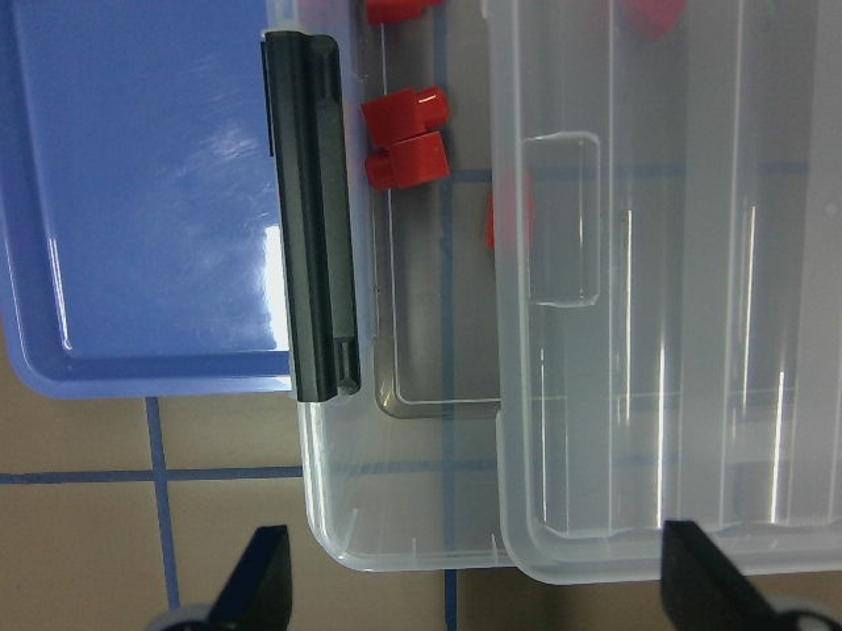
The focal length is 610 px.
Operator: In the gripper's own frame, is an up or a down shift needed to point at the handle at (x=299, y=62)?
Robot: up
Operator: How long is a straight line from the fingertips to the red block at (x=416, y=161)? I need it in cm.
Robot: 30.9 cm
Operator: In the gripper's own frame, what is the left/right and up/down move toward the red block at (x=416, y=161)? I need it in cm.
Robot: left by 2.0 cm, then up by 13.5 cm
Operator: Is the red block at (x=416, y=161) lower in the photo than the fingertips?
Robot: no
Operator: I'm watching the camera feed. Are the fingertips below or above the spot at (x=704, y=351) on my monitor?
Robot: below
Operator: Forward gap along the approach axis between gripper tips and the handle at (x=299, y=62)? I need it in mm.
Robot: 138 mm
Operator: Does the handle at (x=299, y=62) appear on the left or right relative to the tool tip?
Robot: left
